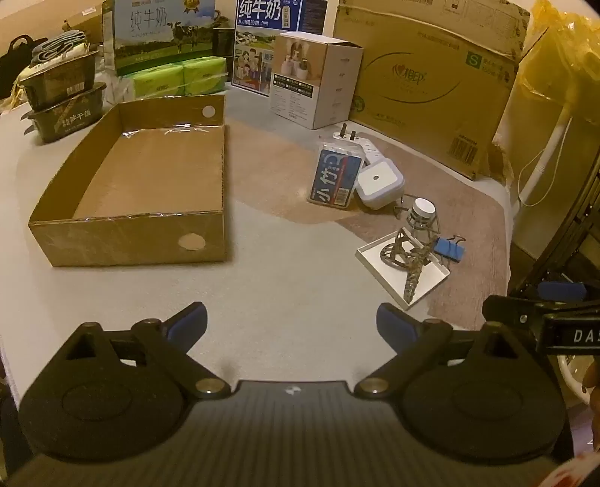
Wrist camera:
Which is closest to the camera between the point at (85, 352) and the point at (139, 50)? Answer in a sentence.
The point at (85, 352) is the nearer one.
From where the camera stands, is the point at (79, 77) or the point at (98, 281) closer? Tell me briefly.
Going with the point at (98, 281).
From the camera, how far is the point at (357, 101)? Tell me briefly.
0.566 m.
